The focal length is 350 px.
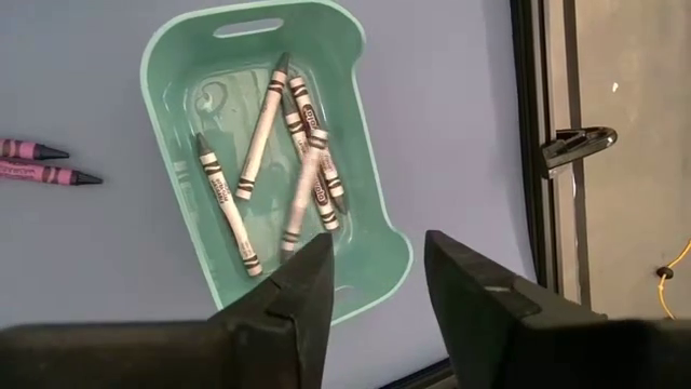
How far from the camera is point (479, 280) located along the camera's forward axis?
0.246ft

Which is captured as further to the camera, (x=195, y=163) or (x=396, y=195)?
(x=396, y=195)

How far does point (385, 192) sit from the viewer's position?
0.254m

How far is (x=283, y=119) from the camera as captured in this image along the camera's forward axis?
0.720 ft

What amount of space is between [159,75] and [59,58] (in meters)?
0.064

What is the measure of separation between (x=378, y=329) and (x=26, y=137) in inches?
9.44

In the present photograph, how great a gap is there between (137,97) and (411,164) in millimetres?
178

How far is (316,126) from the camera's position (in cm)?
22.3

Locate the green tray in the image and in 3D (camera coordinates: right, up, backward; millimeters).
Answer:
[348,135], at (2, 36, -221)

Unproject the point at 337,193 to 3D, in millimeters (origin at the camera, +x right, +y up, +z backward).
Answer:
(-5, 0, -231)

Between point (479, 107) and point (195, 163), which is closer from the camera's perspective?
point (195, 163)

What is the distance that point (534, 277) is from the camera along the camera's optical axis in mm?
319

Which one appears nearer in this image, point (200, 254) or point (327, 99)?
point (200, 254)

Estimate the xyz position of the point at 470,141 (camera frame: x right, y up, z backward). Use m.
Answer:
(0.098, 0.041, -0.278)

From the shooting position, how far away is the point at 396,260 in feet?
0.664

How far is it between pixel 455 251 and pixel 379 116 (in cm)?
16.9

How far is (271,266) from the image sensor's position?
225mm

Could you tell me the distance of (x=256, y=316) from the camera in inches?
2.38
